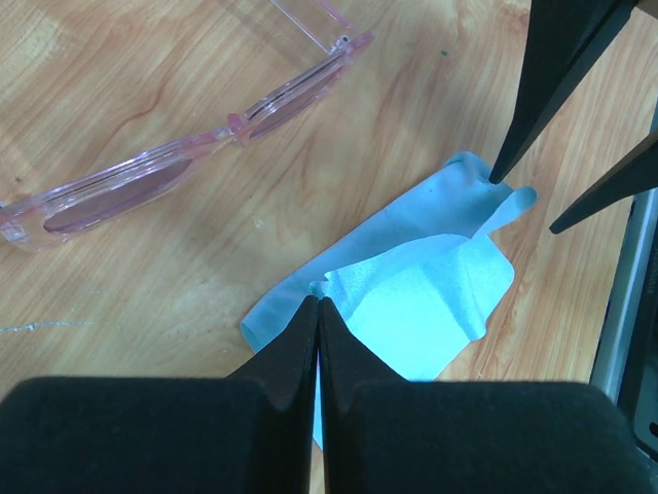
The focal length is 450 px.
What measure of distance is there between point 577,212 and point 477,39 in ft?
0.45

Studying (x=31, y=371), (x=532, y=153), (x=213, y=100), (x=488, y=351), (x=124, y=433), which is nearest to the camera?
(x=124, y=433)

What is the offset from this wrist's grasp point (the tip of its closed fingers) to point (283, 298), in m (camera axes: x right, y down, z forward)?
(-0.014, 0.001, 0.028)

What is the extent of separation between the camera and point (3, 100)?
0.15m

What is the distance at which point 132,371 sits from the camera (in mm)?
152

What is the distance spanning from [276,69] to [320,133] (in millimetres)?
35

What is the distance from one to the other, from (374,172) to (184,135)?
0.09 m

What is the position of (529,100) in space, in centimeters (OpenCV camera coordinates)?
(6.9, -5.1, 15.4)

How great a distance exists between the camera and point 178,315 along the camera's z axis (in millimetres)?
162

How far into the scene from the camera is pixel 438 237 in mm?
198

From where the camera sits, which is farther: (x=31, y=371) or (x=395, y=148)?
(x=395, y=148)

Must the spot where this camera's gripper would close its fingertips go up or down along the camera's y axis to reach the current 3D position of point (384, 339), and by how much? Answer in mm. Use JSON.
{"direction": "down", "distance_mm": 19}

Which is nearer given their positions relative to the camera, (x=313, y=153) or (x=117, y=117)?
(x=117, y=117)

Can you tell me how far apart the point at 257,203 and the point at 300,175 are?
0.94 inches

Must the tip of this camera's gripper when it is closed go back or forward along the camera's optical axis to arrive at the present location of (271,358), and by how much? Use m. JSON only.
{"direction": "back", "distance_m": 0.058}

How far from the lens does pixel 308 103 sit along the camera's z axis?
198 mm

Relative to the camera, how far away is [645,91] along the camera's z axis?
31.1 cm

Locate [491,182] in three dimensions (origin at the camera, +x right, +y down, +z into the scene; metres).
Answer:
(0.072, -0.028, 0.197)

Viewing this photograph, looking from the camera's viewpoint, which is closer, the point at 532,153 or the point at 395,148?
the point at 395,148

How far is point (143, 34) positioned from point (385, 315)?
15.5cm

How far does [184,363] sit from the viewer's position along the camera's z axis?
6.26 inches

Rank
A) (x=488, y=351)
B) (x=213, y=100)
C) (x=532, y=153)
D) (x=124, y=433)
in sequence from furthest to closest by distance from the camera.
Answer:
1. (x=532, y=153)
2. (x=488, y=351)
3. (x=213, y=100)
4. (x=124, y=433)

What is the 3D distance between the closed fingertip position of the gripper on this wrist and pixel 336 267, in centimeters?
4.1

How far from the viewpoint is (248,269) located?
0.18 metres

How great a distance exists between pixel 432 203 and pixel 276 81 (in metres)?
0.09

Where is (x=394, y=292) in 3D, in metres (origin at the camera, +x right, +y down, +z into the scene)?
(0.029, 0.020, 0.197)

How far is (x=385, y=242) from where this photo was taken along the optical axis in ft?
0.65
